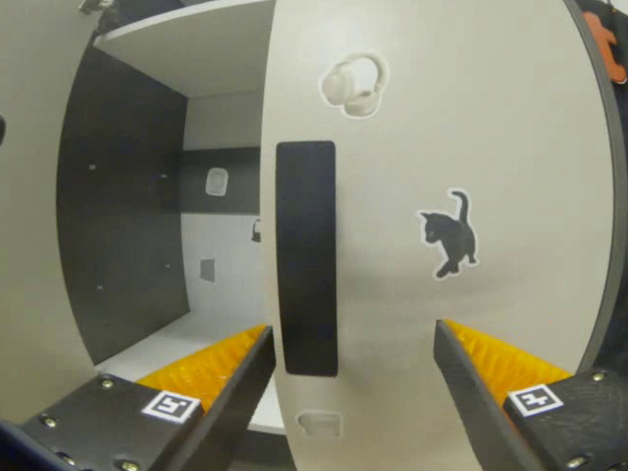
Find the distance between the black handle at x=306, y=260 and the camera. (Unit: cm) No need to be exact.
Approx. 15 centimeters
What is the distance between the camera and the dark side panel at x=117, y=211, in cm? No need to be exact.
Approx. 34 centimeters
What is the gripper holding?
The gripper doesn't appear to be holding anything.
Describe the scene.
A pale cabinet with a sliding or swinging door stands partly open, showing an empty-looking compartment with a dark side panel. The door has a long black handle and stickers, including a black cat and a pair of headphones. Two gripper fingers with orange pads and square markers reach in from the bottom.
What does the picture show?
A gripper in front of a partly open pale cabinet with stickers on its door.
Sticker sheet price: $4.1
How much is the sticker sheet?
$4.1
